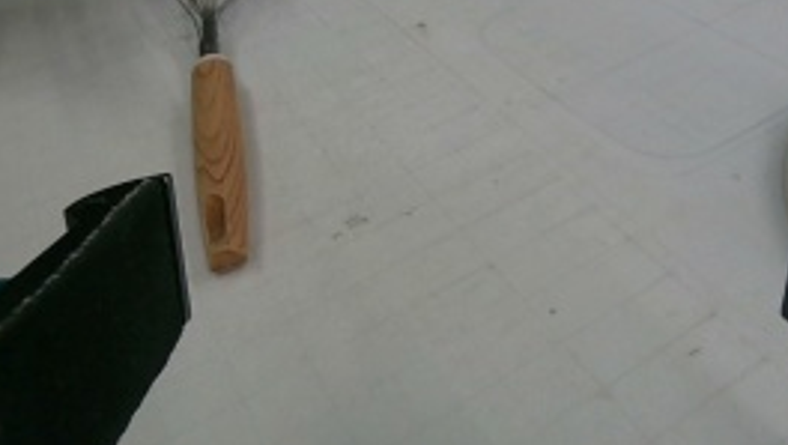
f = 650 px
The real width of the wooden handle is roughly 1.9 centimetres.
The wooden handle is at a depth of 28.8 centimetres.
